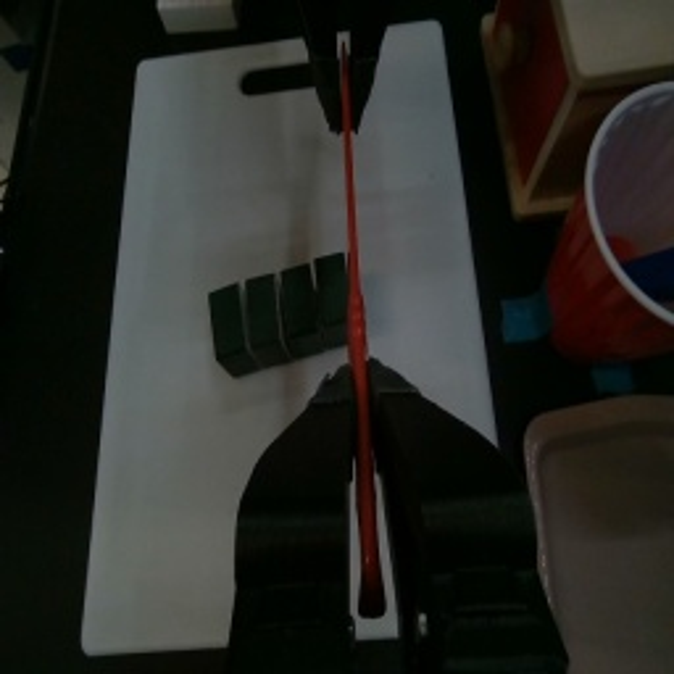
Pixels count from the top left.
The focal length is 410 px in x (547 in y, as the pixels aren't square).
Operator: Can you see whether the spot at pixel (517, 538) or the spot at pixel (130, 530) is farther from the camera?
Robot: the spot at pixel (130, 530)
Operator: Can you see whether the spot at pixel (293, 514) or the spot at pixel (498, 293) is farther from the camera?
Robot: the spot at pixel (498, 293)
Operator: Can you see whether the spot at pixel (151, 546) or the spot at pixel (75, 185) is farther from the camera?
Robot: the spot at pixel (75, 185)
Operator: How far does the camera sit from the spot at pixel (98, 554) in mm?
Robot: 271mm
